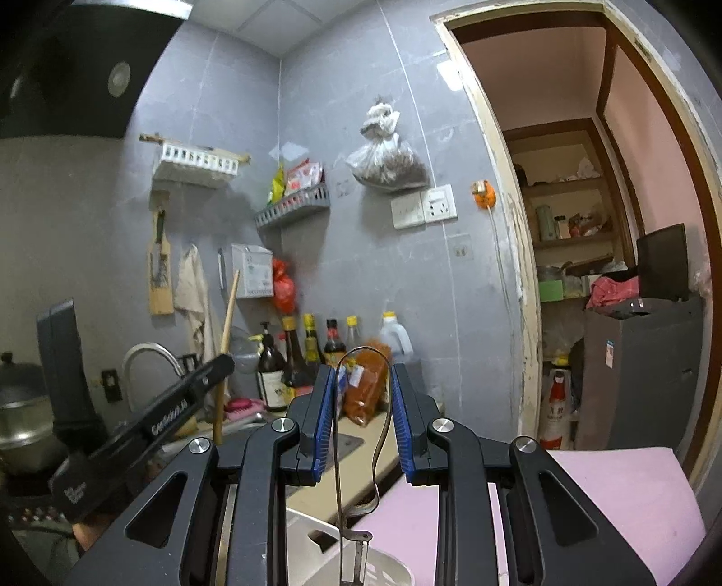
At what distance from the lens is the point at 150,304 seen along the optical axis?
0.574m

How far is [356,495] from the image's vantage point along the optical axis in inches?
13.74

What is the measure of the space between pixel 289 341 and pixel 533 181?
1895 millimetres

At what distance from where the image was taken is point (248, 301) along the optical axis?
2.756 ft

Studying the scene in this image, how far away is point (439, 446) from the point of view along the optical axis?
2.89 inches

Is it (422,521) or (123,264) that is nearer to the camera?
(422,521)

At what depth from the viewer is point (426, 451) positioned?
72 mm

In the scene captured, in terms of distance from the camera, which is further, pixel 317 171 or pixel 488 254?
pixel 317 171

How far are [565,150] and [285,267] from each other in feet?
6.693

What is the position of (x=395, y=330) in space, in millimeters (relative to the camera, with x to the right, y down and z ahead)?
(90, 71, 663)

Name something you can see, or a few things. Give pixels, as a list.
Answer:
- wire-handled peeler (356, 536)
- white basket (316, 537)

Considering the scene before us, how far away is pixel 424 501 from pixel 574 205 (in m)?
1.996

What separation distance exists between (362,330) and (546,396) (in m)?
1.300

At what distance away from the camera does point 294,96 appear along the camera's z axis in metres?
0.926

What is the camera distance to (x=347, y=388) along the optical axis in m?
0.662

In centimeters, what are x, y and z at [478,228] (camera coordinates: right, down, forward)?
(28.5, -17.2, 59.9)

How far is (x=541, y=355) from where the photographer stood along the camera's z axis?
0.568 metres
